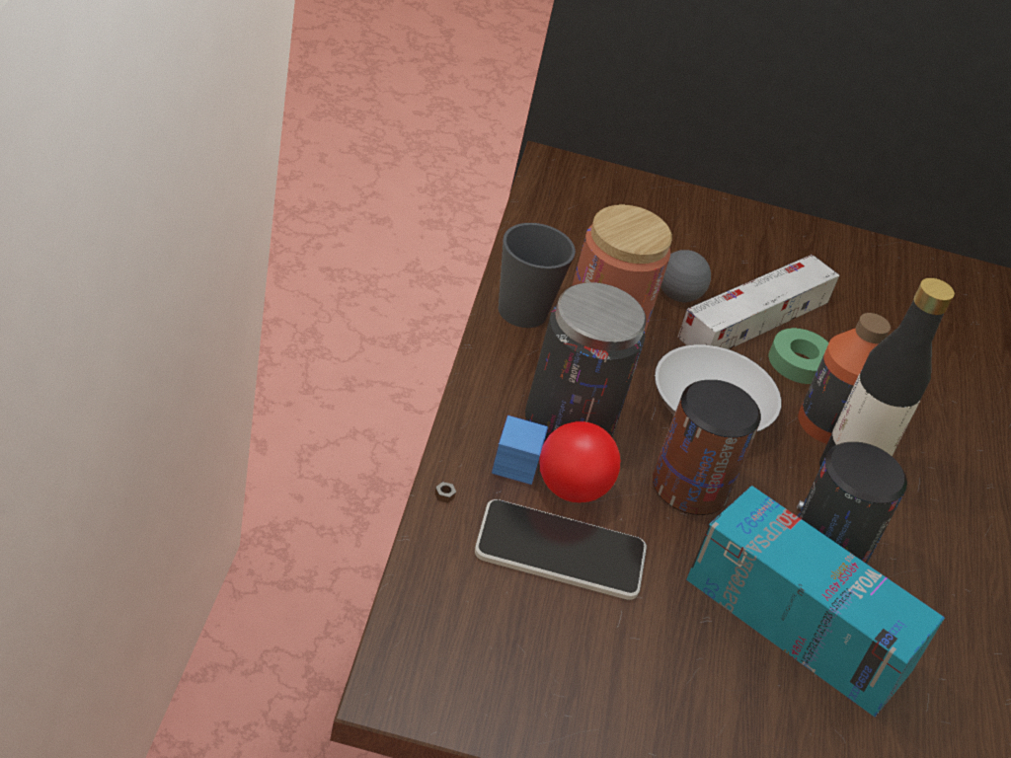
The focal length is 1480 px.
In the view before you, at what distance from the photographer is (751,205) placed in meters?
1.774

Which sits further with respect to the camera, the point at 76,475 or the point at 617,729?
the point at 76,475

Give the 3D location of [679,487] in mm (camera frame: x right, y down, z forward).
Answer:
(158, 98, 1349)

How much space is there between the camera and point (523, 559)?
1280 millimetres

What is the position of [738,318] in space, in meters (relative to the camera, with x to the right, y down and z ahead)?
(0.242, -0.063, 1.537)

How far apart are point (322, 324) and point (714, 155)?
3.873 ft

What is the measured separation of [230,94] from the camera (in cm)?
155.9

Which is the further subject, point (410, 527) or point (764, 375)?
point (764, 375)

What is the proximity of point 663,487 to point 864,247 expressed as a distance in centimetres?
54.2

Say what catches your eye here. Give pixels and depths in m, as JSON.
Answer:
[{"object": "bottle", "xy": [894, 375], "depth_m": 1.340}, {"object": "box", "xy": [814, 599], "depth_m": 1.219}]

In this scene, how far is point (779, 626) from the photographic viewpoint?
1.258 meters

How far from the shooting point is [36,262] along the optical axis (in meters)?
1.116

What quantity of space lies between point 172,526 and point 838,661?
3.021 feet

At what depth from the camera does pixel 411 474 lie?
101.06 inches

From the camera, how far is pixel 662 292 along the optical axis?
1.613 meters

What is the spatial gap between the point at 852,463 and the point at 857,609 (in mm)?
141

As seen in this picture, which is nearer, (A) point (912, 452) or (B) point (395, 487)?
(A) point (912, 452)

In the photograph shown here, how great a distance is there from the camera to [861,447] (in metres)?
1.314
